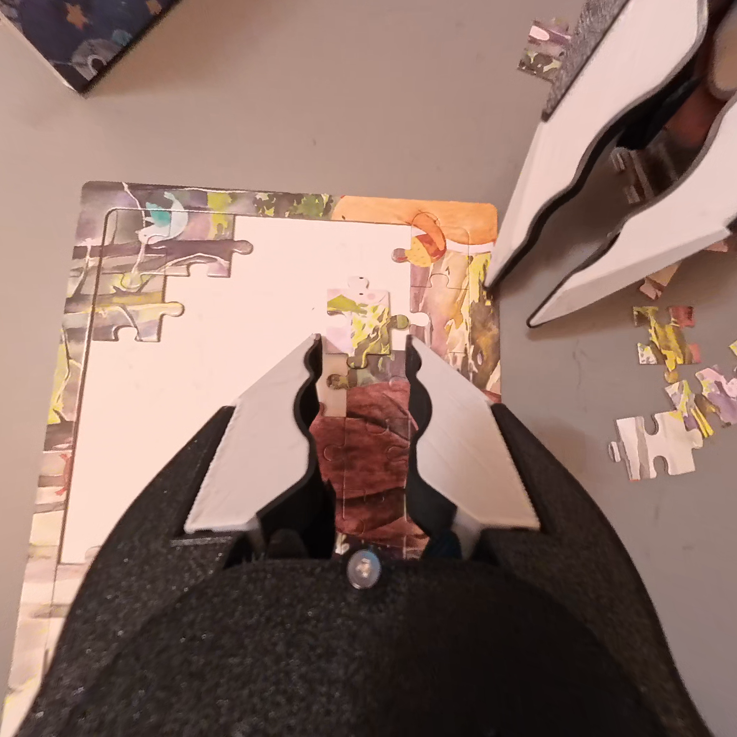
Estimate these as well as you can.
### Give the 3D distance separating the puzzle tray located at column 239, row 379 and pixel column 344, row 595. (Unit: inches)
4.8 in

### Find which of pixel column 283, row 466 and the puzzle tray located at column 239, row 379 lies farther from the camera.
the puzzle tray located at column 239, row 379

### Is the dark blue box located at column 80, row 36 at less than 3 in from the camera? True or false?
false

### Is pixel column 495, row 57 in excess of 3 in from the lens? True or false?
true

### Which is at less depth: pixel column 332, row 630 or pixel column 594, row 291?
pixel column 332, row 630

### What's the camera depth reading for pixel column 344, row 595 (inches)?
1.9 in

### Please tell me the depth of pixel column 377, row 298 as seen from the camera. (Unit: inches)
6.3 in

